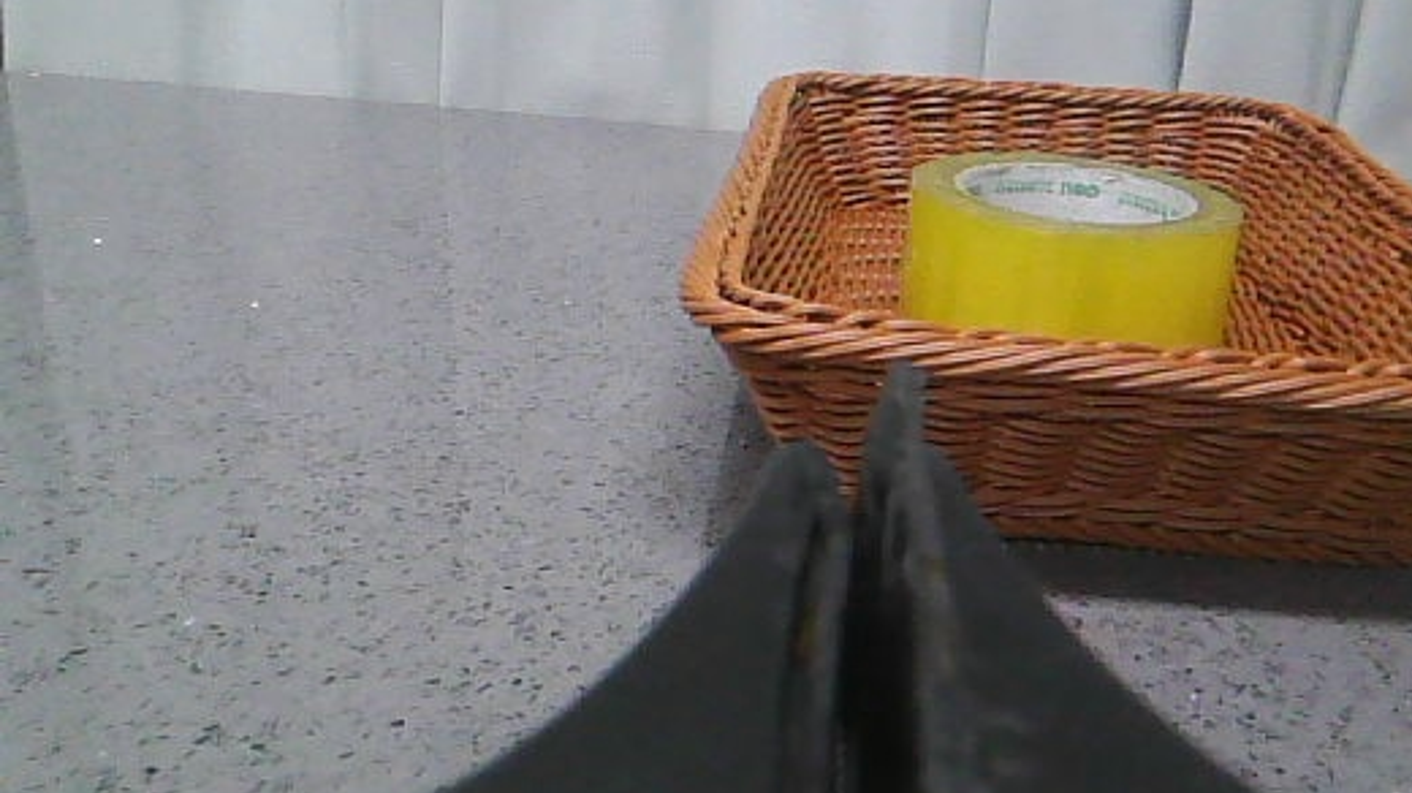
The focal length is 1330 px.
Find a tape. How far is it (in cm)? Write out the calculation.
Location: (1060, 245)
Opposite edges: (909, 230), (1234, 264)
Apparent size = √((1234 − 909)² + (264 − 230)²) = 327 px
True size ≈ 10.4 cm
Depth = focal length × true size ÷ apparent size = 1330 × 10.4 ÷ 327 = 42.3 cm
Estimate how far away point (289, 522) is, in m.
0.330
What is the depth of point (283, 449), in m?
0.367
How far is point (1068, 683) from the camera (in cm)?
7.9
